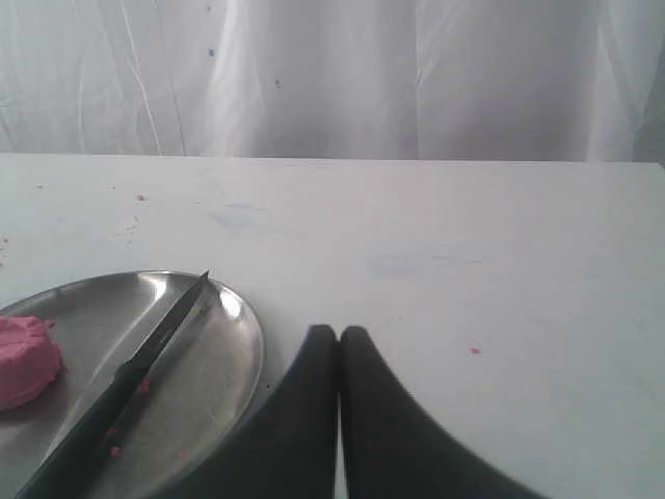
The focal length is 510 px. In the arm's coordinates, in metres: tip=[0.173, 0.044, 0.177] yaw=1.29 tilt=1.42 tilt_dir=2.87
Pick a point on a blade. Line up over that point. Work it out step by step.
Blade: at (153, 345)
Going straight down, the gripper lands: below the picture
Error right in the picture ≈ -0.146 m
Error up in the picture ≈ 0.211 m
Picture right, in the arm's axes = (cos(yaw), sin(yaw)) = (cos(1.29), sin(1.29)) = (0.277, 0.961)
Picture up, in the arm's axes = (-sin(yaw), cos(yaw)) = (-0.961, 0.277)
Move = error right × picture right + error up × picture up = -0.146 × (0.277, 0.961) + 0.211 × (-0.961, 0.277) = (-0.243, -0.082) m
New position = tip + move = (0.173, 0.044) + (-0.243, -0.082) = (-0.070, -0.038) m
Distance to move = √((-0.243)² + (-0.082)²) = 0.256 m
Already lined up (within 0.02 m)? 0.256 ≥ 0.02, so no
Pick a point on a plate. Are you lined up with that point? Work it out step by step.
Plate: at (204, 378)
Going straight down, the gripper lands: below the picture
Error right in the picture ≈ -0.099 m
Error up in the picture ≈ 0.175 m
Picture right, in the arm's axes = (cos(yaw), sin(yaw)) = (cos(1.29), sin(1.29)) = (0.277, 0.961)
Picture up, in the arm's axes = (-sin(yaw), cos(yaw)) = (-0.961, 0.277)
Move = error right × picture right + error up × picture up = -0.099 × (0.277, 0.961) + 0.175 × (-0.961, 0.277) = (-0.196, -0.047) m
New position = tip + move = (0.173, 0.044) + (-0.196, -0.047) = (-0.023, -0.003) m
Distance to move = √((-0.196)² + (-0.047)²) = 0.202 m
Lined up (within 0.02 m)? 0.202 ≥ 0.02, so no
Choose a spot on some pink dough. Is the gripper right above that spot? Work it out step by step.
Pink dough: at (31, 361)
Going straight down, the gripper lands: below the picture
Error right in the picture ≈ -0.218 m
Error up in the picture ≈ 0.181 m
Picture right, in the arm's axes = (cos(yaw), sin(yaw)) = (cos(1.29), sin(1.29)) = (0.277, 0.961)
Picture up, in the arm's axes = (-sin(yaw), cos(yaw)) = (-0.961, 0.277)
Move = error right × picture right + error up × picture up = -0.218 × (0.277, 0.961) + 0.181 × (-0.961, 0.277) = (-0.234, -0.159) m
New position = tip + move = (0.173, 0.044) + (-0.234, -0.159) = (-0.061, -0.115) m
Distance to move = √((-0.234)² + (-0.159)²) = 0.283 m
Lined up (within 0.02 m)? 0.283 ≥ 0.02, so no
